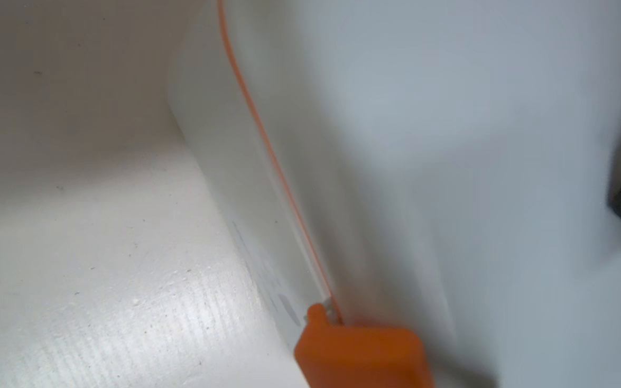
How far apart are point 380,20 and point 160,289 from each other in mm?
179

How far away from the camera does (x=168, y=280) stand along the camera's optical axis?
0.195 m

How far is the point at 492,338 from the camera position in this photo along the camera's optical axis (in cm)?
9.1

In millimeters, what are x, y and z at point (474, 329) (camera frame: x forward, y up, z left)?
(88, -32, -42)

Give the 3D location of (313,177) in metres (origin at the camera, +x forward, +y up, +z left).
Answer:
(0.072, 0.003, -0.001)

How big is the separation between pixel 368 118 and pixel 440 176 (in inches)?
0.81

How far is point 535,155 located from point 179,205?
0.549 feet

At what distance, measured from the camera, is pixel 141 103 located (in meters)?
0.182

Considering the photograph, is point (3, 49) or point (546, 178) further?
point (3, 49)

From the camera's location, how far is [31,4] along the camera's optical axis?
159 mm

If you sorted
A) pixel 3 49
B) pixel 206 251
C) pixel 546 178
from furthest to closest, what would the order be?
1. pixel 206 251
2. pixel 3 49
3. pixel 546 178

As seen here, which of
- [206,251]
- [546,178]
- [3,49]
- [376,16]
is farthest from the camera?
[206,251]

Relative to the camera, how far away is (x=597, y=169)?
10.2cm

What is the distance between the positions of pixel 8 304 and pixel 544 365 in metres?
0.218

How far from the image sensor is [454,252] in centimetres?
7.9

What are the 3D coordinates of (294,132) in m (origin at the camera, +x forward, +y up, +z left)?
(0.069, 0.011, 0.003)

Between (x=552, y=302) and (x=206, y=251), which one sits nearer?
(x=552, y=302)

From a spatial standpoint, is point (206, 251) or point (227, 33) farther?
point (206, 251)

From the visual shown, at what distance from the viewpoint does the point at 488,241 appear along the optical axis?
0.083 meters

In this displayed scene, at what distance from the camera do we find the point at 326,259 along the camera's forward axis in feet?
0.268

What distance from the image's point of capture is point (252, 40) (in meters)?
0.066

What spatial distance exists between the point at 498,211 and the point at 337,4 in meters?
0.056
